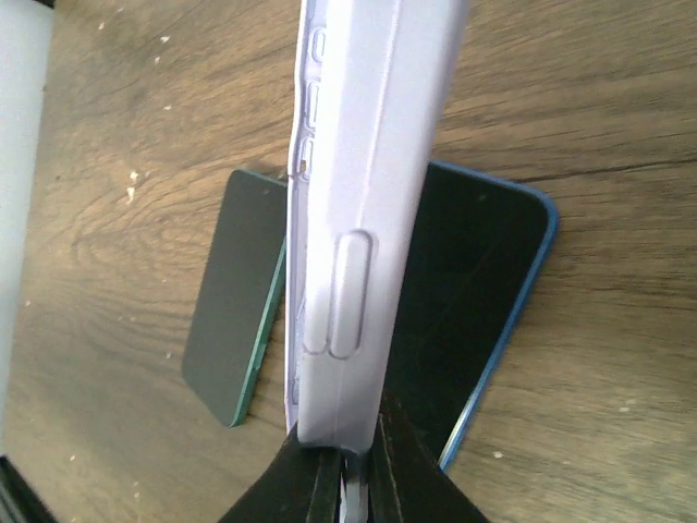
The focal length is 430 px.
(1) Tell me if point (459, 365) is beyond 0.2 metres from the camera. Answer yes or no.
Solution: no
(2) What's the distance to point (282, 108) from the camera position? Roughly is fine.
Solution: around 0.26 metres
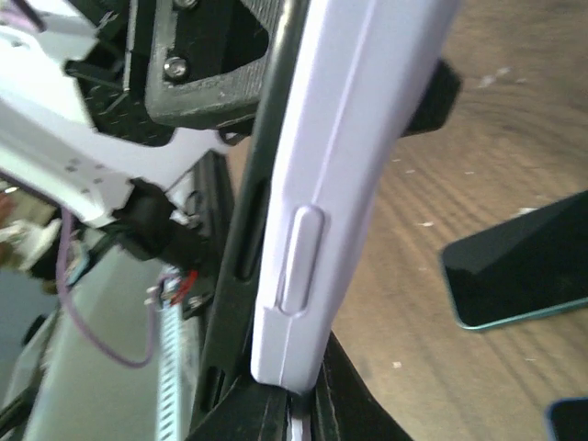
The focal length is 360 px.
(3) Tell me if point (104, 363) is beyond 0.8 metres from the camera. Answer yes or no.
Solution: no
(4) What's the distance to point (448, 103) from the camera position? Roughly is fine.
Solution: around 0.10 metres
